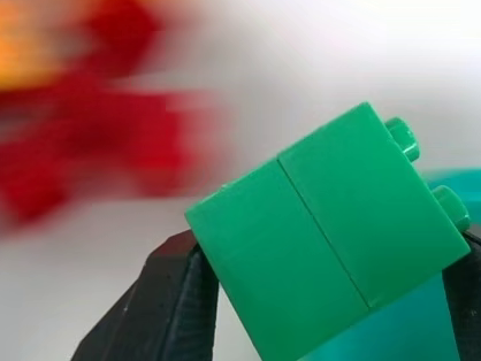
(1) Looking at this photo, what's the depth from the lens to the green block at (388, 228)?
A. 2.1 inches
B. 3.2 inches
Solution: B
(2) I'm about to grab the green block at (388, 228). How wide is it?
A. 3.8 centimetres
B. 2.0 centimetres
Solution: B
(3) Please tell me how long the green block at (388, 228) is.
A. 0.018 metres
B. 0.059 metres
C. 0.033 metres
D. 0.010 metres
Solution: C
